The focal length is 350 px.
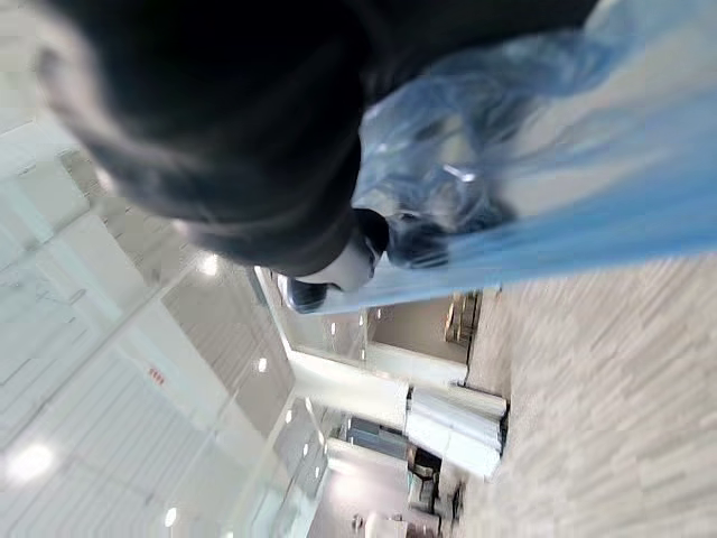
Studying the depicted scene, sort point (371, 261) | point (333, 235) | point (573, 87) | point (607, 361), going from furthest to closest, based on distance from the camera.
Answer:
point (607, 361) > point (573, 87) > point (371, 261) > point (333, 235)

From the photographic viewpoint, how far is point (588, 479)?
1.488 metres

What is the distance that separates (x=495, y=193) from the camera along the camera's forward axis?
0.179 m

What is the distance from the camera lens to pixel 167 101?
40 mm

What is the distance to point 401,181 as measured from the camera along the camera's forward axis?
0.565 ft

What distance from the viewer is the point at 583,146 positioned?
17.8cm

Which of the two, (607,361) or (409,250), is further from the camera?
(607,361)

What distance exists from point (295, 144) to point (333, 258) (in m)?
0.036

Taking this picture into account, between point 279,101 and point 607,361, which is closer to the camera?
point 279,101

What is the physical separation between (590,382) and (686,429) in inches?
25.65

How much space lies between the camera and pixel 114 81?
4.0cm

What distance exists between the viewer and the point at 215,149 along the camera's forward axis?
0.044 metres

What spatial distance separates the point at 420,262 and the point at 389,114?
0.074 meters

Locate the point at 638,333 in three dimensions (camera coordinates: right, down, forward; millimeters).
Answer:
(1193, 187, 1400)

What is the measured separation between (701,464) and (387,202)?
136.3cm

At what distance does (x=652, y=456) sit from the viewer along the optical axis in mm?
1151

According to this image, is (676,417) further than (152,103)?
Yes

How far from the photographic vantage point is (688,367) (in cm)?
109.2

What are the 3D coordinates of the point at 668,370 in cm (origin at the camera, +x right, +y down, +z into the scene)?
(111.6, 28.5, 118.1)

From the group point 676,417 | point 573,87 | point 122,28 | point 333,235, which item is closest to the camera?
point 122,28

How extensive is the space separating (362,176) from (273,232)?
0.125m

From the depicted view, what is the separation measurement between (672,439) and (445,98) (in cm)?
148.5

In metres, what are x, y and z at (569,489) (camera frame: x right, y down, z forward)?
(1.058, 0.938, 1.613)
